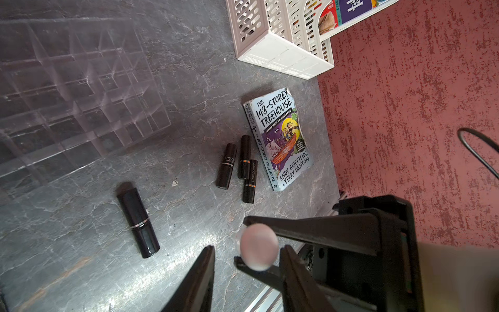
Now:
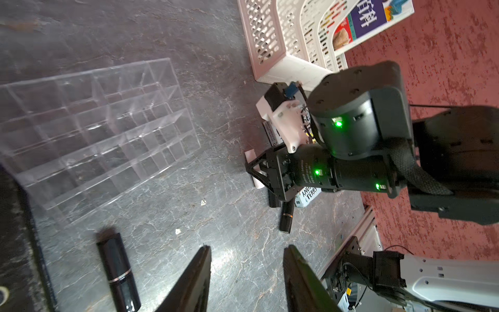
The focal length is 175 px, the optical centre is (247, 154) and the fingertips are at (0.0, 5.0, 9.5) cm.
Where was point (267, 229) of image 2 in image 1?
[243, 212]
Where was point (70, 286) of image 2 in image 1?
[16, 267]
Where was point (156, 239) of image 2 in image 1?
[120, 219]
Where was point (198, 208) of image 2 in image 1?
[169, 189]
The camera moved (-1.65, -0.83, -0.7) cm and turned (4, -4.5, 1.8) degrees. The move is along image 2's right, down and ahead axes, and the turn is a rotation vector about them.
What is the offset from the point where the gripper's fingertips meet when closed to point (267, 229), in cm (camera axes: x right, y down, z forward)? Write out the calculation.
Same point in image 1: (243, 212)
Lens distortion: small
With the camera's turn undone = (243, 212) rotated by (-4, 4.5, -1.8) degrees = (259, 226)
Parallax in x = 259 - 267 = -8 px, too small to triangulate
Estimated depth ≈ 33.0 cm
Right of the camera ≈ 3.7 cm
Down from the camera ≈ 13.2 cm
From the fingertips = (right, down, depth) - fingertips = (3.7, 13.2, 33.0) - (0.0, 5.0, 9.5) = (3.7, 8.2, 23.5) cm
Would closing now pinch that exact spot? no
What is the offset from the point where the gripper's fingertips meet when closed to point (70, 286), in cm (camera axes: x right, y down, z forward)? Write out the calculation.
Same point in image 1: (16, 267)
Lens distortion: small
With the camera's turn undone = (16, 267) rotated by (-4, 4.5, -1.8) degrees = (44, 280)
Parallax in x = 44 - 70 = -26 px
Pixels from centre = 44 - 247 = -203 px
Depth = (focal length * move right - pixels from centre * move ahead) / parallax = (175 * (-1.65) - (-203) * (-0.7)) / (-26) = (-288.75 - 142.1) / (-26) = -430.85 / (-26) = 16.6 cm
Right of the camera ≈ -16.8 cm
Down from the camera ≈ 11.7 cm
From the fingertips = (right, down, depth) - fingertips = (-16.8, 11.7, 16.6) - (0.0, 5.0, 9.5) = (-16.8, 6.7, 7.1) cm
Would closing now pinch that exact spot? no
